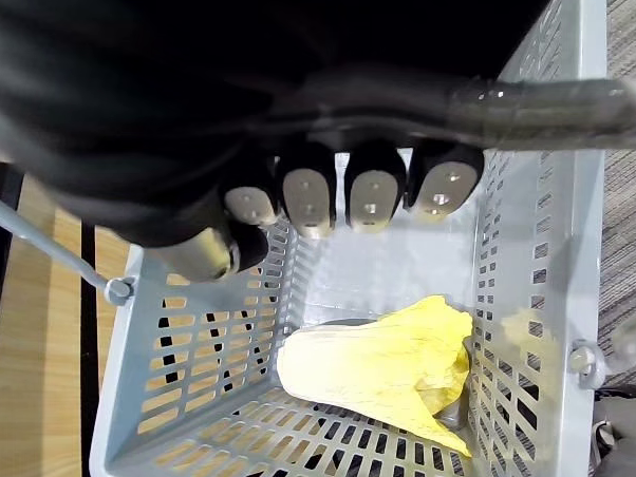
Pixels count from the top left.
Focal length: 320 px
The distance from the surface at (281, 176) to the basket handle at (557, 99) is 2.2 in.
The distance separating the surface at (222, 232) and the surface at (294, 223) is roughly 0.8 in.
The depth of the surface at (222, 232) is 3.3 in.
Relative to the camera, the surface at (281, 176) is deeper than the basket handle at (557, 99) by 0.8 in.
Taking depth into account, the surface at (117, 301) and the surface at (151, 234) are 5.8 in apart.
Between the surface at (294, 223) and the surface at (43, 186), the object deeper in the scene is the surface at (294, 223).
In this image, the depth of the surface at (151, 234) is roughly 2.8 in.
